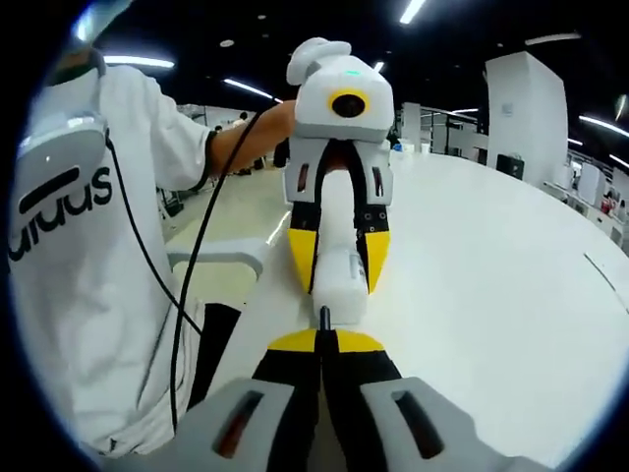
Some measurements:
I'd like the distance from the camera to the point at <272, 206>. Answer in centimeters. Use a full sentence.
Measured from the camera, the point at <272, 206> is 258.9 centimeters away.

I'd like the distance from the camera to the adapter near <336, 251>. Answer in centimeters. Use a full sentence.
Measured from the camera, the adapter near <336, 251> is 16.3 centimeters away.

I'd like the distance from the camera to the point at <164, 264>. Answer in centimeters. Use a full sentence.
Measured from the camera, the point at <164, 264> is 24.1 centimeters away.

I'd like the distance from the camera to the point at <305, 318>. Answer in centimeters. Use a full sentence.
Measured from the camera, the point at <305, 318> is 14.9 centimeters away.

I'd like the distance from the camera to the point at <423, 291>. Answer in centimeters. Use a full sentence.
Measured from the camera, the point at <423, 291> is 16.6 centimeters away.

